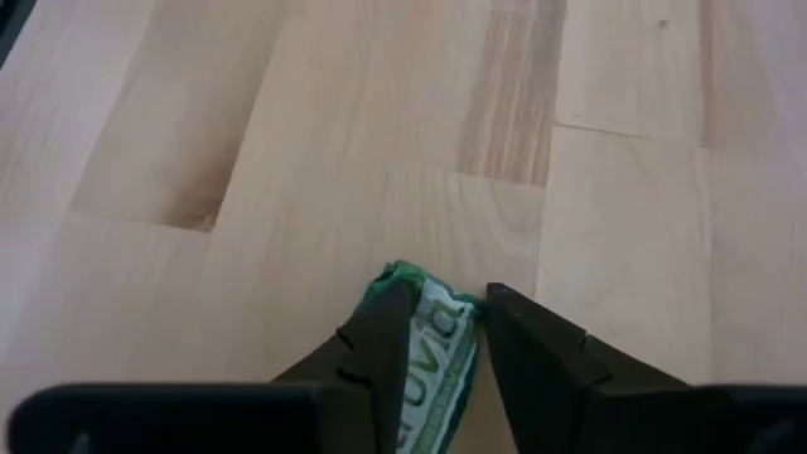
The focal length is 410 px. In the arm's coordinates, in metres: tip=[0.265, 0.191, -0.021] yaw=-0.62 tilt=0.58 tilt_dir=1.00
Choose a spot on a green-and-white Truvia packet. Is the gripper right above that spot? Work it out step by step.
Green-and-white Truvia packet: pixel (430, 347)
Going straight down, the gripper lands at: (445, 299)
Error right in the image ~ -0.004 m
Error up in the image ~ -0.012 m
Image right, in the arm's axes = (cos(yaw), sin(yaw)) = (cos(-0.62), sin(-0.62)) = (0.814, -0.581)
Image up, in the arm's axes = (-sin(yaw), cos(yaw)) = (0.581, 0.814)
Move = error right * image right + error up * image up = -0.004 * (0.814, -0.581) + (-0.012) * (0.581, 0.814) = (-0.010, -0.007) m
Target = tip + move = (0.265, 0.191) + (-0.010, -0.007) = (0.255, 0.184) m
Distance to move = sqrt((-0.010)**2 + (-0.007)**2) = 0.012 m
Lined up (within 0.02 m)? 0.012 < 0.02, so yes
